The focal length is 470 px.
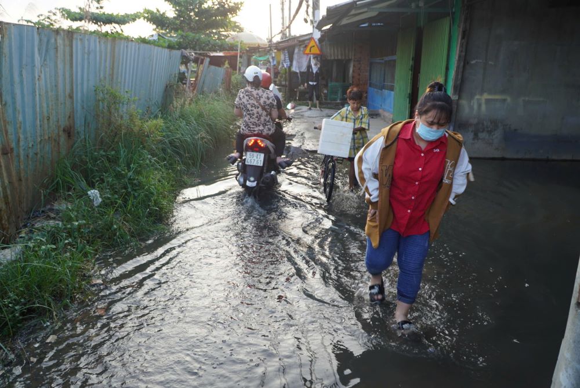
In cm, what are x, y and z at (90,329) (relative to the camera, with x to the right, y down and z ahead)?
(-146, 100, 347)

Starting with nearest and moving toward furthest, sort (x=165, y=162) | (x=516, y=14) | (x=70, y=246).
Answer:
1. (x=70, y=246)
2. (x=165, y=162)
3. (x=516, y=14)

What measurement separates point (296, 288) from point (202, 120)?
20.4 feet

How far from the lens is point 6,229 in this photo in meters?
4.38

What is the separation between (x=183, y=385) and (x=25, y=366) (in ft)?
3.51

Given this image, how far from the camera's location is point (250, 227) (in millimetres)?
5660

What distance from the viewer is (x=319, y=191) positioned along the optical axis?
24.1 feet

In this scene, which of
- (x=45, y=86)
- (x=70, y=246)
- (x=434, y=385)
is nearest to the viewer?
(x=434, y=385)

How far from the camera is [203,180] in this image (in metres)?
7.95

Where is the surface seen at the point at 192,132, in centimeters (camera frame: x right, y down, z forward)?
(-181, -113, 873)

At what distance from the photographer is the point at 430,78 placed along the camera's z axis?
1047cm

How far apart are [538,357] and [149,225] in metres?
4.02

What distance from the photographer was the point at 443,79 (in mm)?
9469

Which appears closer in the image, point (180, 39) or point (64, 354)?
point (64, 354)

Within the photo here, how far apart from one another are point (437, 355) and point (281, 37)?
4656cm

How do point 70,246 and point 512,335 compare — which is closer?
point 512,335

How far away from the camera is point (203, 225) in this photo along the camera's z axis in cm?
569

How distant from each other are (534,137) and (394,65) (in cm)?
697

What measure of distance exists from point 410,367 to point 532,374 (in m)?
0.78

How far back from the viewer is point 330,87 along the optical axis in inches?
852

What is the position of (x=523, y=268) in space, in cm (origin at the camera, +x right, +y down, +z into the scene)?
(226, 72, 457)

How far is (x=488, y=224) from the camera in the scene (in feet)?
19.0

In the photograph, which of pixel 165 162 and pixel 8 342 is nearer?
pixel 8 342
